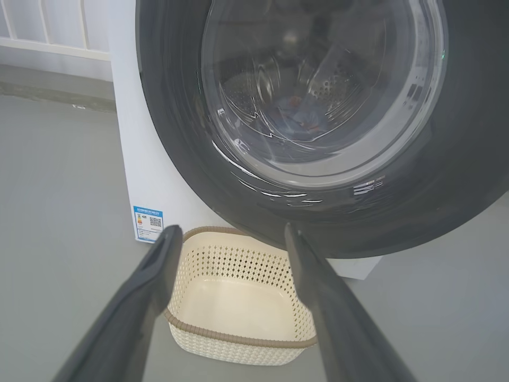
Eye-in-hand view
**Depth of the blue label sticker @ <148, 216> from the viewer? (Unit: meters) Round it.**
0.56 m

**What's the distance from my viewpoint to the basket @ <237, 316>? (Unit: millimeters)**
526 mm

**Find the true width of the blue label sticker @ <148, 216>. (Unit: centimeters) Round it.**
7 cm

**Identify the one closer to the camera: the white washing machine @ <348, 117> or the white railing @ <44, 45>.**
The white washing machine

